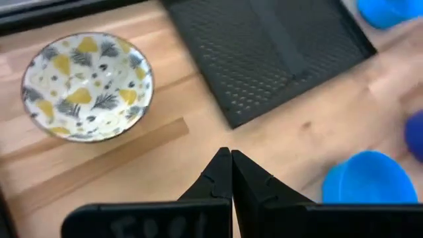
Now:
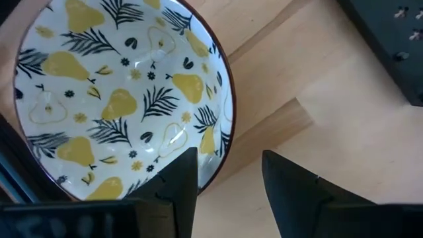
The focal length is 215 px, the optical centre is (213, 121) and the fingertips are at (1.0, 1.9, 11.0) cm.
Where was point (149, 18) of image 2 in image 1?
[120, 58]
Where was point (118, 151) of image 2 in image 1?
[70, 120]
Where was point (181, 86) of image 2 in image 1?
[123, 95]
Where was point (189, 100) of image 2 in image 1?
[125, 103]
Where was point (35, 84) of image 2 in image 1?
[43, 63]
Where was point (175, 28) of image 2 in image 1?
[132, 64]
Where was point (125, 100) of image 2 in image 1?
[84, 95]
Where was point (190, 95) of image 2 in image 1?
[127, 100]
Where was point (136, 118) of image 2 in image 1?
[88, 107]
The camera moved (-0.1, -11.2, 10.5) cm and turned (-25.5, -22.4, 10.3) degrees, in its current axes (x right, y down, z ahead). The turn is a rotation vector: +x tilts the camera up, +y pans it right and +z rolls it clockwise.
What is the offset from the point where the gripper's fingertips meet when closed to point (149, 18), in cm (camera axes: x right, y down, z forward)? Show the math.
In image 1: (120, 58)
Lens distortion: small
Without the rotation = (120, 58) rotated by (25.5, 22.4, -10.3) degrees = (179, -42)
Shift in y = -42 - 18 = -60 px
Pixels from centre = -42 - 121 = -163 px
Depth = (focal length × move down - pixels from centre × move ahead) / shift = (215 × (-11.2) - (-163) × 10.5) / (-60) = (-2408 - (-1711.5)) / (-60) = -696.5 / (-60) = 11.6 cm
Right of the camera = (x - centre x) × depth / focal length = (149 - 213) × 11.6 / 215 = -3.5 cm
Down from the camera = (y - centre y) × depth / focal length = (18 - 121) × 11.6 / 215 = -5.6 cm
From the fingertips = (right, down, depth) - fingertips = (-3.5, -5.6, 11.6) - (1.0, 1.9, 11.0) = (-4.5, -7.5, 0.6) cm
Would the fingertips close on that exact spot? no
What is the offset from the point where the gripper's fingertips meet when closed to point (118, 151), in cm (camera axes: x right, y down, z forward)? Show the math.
In image 1: (70, 120)
Lens distortion: small
Without the rotation = (70, 120) rotated by (25.5, 22.4, -10.3) degrees = (158, 43)
Shift in y = 43 - 151 = -108 px
Pixels from centre = 43 - 121 = -78 px
Depth = (focal length × move down - pixels from centre × move ahead) / shift = (215 × (-11.2) - (-78) × 10.5) / (-108) = (-2408 - (-819)) / (-108) = -1589 / (-108) = 14.7 cm
Right of the camera = (x - centre x) × depth / focal length = (118 - 213) × 14.7 / 215 = -6.5 cm
Down from the camera = (y - centre y) × depth / focal length = (151 - 121) × 14.7 / 215 = 2.1 cm
From the fingertips = (right, down, depth) - fingertips = (-6.5, 2.1, 14.7) - (1.0, 1.9, 11.0) = (-7.5, 0.2, 3.7) cm
Would the fingertips close on that exact spot? no
